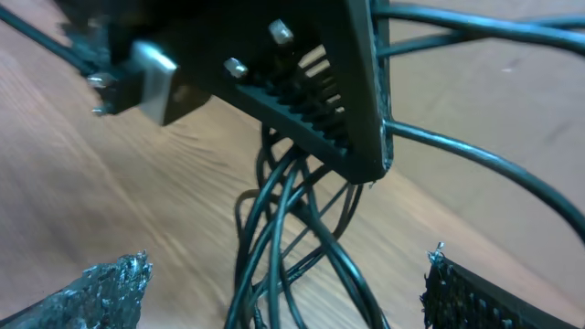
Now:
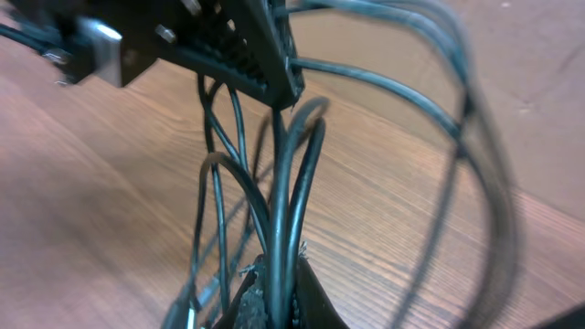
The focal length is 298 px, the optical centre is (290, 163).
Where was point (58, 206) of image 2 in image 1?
[37, 193]
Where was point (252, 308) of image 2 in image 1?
on the gripper
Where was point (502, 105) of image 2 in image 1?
hidden
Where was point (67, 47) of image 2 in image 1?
moved
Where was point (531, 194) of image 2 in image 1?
[510, 252]
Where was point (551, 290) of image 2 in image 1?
out of view
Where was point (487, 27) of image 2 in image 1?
[489, 88]
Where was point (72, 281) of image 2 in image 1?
[36, 277]
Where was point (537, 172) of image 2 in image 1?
[517, 232]
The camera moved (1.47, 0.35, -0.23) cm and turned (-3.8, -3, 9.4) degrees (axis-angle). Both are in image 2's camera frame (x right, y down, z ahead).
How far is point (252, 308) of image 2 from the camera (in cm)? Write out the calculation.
Match in image 1: it moves with the camera, so can't triangulate
Estimated depth ~ 6.1 cm
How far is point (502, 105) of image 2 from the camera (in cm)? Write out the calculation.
Match in image 1: hidden, so can't triangulate
Estimated depth ~ 42.0 cm
